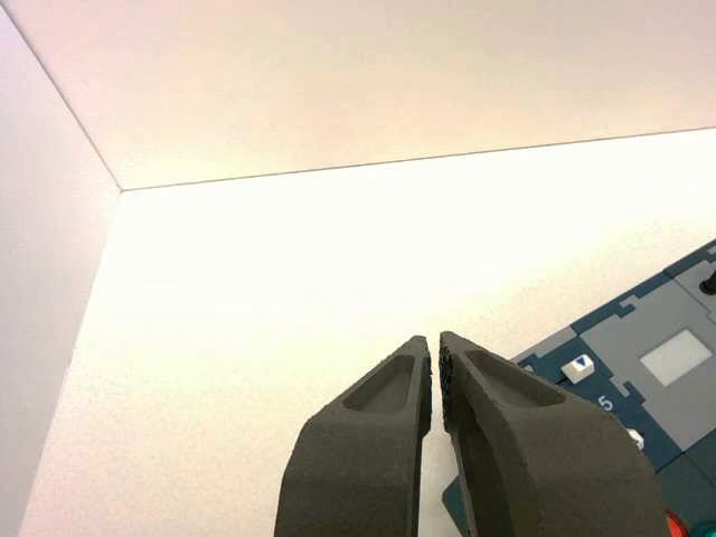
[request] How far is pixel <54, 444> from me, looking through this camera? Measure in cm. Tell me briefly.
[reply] 44.3 centimetres.
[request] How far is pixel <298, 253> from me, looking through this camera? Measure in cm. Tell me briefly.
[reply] 53.5 centimetres.
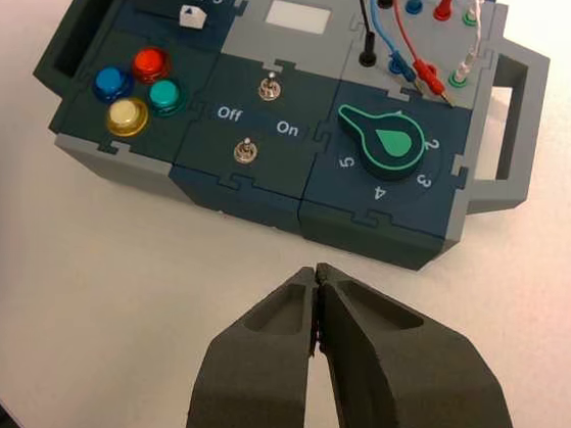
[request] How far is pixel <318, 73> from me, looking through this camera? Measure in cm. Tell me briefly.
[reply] 32.9 centimetres.
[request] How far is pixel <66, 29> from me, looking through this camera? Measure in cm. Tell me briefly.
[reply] 36.1 centimetres.
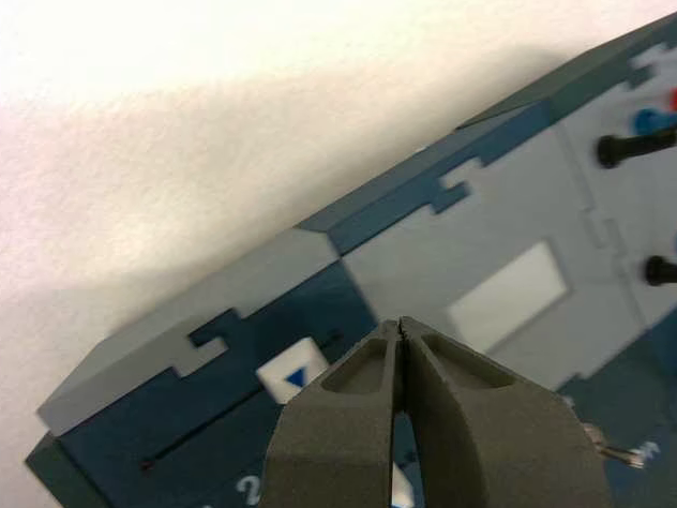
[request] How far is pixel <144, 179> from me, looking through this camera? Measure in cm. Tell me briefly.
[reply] 21.9 centimetres.
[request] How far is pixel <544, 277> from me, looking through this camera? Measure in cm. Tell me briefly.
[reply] 17.6 centimetres.
